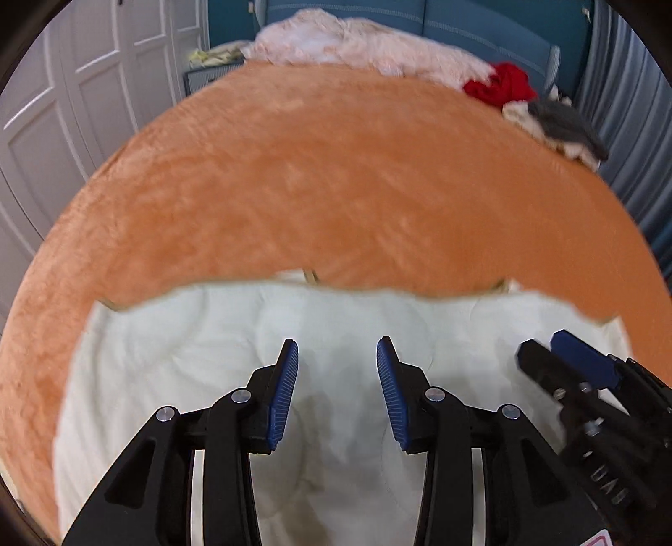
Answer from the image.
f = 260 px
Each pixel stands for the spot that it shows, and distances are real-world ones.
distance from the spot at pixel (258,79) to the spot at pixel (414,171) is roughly 66 cm
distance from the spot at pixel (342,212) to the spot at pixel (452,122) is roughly 48 cm
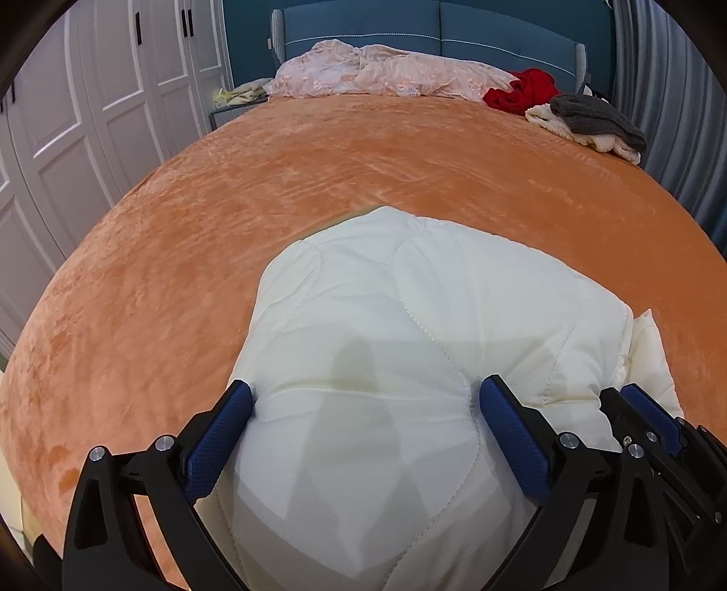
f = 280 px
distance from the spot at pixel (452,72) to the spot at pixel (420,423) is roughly 137 cm
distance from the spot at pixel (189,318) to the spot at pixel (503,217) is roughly 33 cm
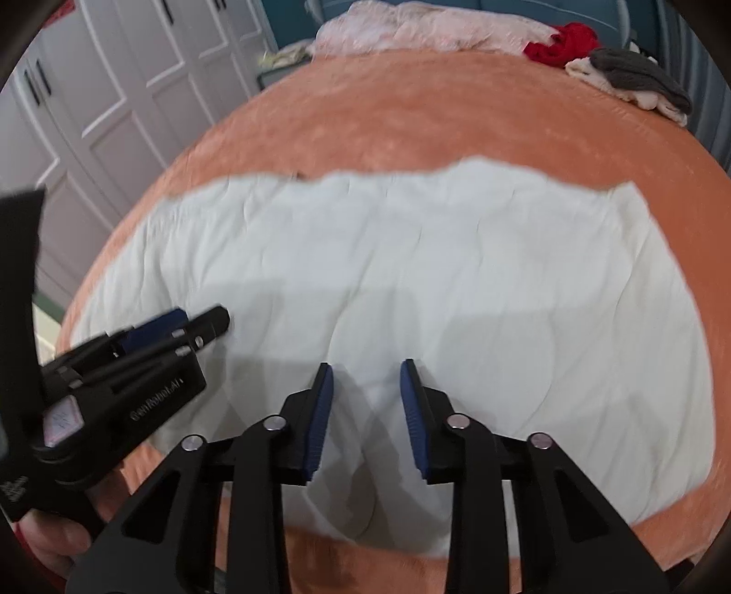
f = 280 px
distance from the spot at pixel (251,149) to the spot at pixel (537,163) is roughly 46 cm
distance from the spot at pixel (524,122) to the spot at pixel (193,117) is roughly 148 cm
